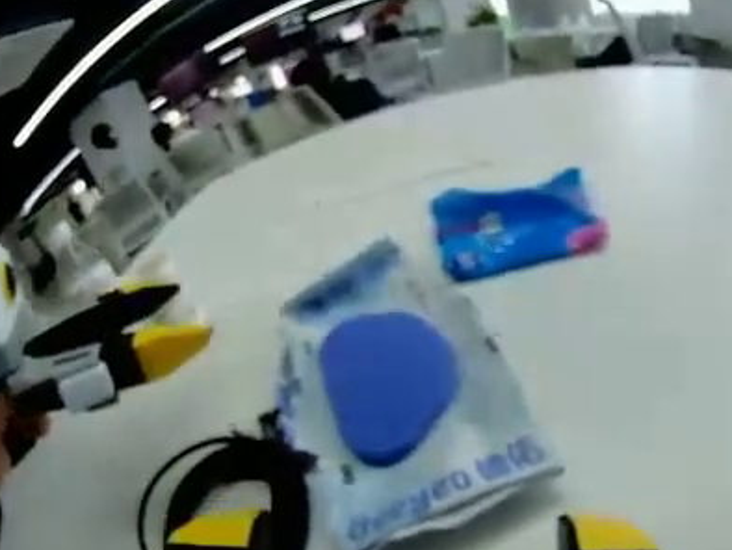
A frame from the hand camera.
Estimate the camera's range to the surface at <104, 112>. Reply in plain English.
Answer: From the look of it, the surface at <104, 112> is 4214 millimeters from the camera.
The surface at <104, 112> from the surface at <604, 435>, distance? Reply in plain English.
Answer: Measured point to point, the surface at <104, 112> and the surface at <604, 435> are 6017 millimeters apart.
Measure how much further back the surface at <448, 12> is relative to the surface at <469, 64>. Reply in plain English.
Answer: Depth-wise, the surface at <448, 12> exceeds the surface at <469, 64> by 2354 millimeters.
From the camera, how far is the surface at <392, 396>? Reply in plain English.
Answer: The distance from the camera to the surface at <392, 396> is 199 millimeters.
